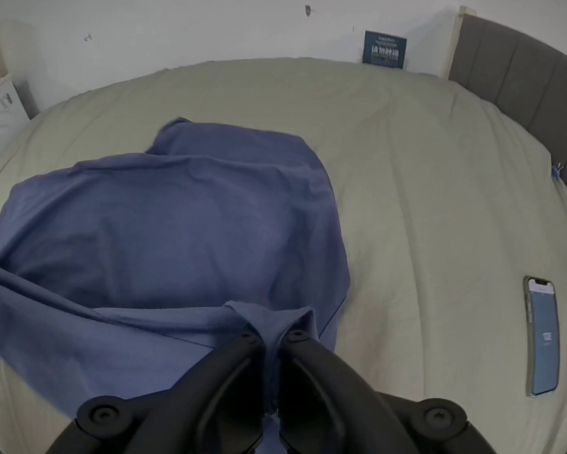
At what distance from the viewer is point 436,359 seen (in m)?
0.149

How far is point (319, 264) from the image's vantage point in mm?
188

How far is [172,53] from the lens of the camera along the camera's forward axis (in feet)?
2.360

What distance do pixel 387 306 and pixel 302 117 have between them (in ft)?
1.012

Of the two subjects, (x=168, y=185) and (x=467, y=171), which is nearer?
(x=168, y=185)

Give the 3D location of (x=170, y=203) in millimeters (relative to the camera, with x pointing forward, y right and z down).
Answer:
(230, -121, -25)

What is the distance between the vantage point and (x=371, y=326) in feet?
0.558

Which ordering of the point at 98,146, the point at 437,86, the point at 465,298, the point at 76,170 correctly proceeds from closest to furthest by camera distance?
the point at 465,298, the point at 76,170, the point at 98,146, the point at 437,86

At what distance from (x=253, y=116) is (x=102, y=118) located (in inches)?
16.52

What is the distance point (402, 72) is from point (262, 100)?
1.890 feet

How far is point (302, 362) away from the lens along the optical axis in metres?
0.074

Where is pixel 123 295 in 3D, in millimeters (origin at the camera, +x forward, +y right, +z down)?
(177, -148, 64)

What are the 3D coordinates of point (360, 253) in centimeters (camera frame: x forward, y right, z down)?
(20.9, 7.1, 2.5)

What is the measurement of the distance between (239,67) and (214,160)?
54.1 cm

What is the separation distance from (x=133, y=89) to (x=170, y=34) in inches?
13.92

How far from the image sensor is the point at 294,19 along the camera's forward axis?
64.0 cm

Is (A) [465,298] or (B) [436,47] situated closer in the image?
(A) [465,298]

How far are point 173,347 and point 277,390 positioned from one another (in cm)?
10.9

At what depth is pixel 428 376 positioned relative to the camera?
0.463ft

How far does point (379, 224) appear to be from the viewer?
0.228m

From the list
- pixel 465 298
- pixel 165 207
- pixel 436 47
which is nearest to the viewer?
pixel 465 298

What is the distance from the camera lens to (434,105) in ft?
1.354
